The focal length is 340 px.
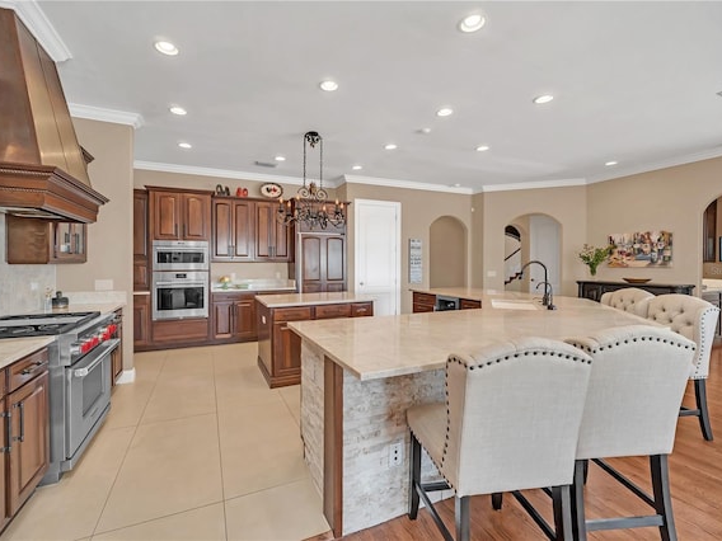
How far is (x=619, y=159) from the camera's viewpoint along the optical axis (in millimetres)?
5333

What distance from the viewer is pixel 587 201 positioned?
6.51 metres

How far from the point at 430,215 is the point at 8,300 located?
622 centimetres

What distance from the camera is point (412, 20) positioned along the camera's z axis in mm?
2218

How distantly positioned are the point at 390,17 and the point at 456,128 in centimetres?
212

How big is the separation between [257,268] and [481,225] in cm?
448

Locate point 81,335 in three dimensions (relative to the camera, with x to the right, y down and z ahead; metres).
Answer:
(-1.84, 0.43, 2.18)

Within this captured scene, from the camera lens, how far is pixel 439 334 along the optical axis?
205 centimetres

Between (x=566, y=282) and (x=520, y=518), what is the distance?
579 centimetres

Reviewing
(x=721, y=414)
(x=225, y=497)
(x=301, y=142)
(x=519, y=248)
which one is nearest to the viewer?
(x=225, y=497)

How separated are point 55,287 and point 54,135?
6.04 feet

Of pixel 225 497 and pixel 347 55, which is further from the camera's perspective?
pixel 347 55

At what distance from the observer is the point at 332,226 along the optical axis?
5884 mm

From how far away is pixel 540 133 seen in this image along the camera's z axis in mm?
4248

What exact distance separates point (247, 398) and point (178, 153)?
12.0 ft

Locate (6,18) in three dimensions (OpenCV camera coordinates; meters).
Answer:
(-2.12, -1.51, 1.96)

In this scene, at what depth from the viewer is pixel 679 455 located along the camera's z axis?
2416 millimetres

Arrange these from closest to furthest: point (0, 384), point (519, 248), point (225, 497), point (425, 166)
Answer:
point (0, 384)
point (225, 497)
point (425, 166)
point (519, 248)

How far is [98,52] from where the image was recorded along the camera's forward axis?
2.49m

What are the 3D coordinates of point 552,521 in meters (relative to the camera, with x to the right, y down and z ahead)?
(0.99, 1.31, 1.81)

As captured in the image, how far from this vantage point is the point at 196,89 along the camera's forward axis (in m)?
3.06

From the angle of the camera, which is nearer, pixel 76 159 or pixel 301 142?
pixel 76 159

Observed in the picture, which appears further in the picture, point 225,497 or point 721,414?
point 721,414
